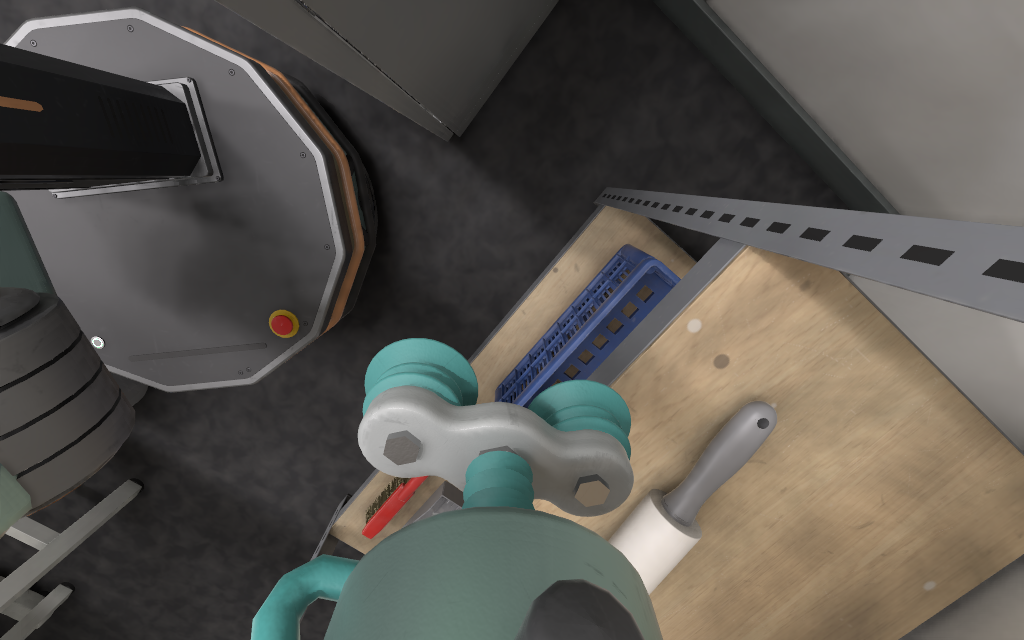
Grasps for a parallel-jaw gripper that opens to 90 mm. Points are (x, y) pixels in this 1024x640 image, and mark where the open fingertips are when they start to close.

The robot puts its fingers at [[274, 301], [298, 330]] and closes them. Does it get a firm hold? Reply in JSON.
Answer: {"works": false, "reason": "slips"}

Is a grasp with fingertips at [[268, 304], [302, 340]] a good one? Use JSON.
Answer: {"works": true}

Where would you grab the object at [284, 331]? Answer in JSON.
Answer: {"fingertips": [[271, 309], [295, 338]]}

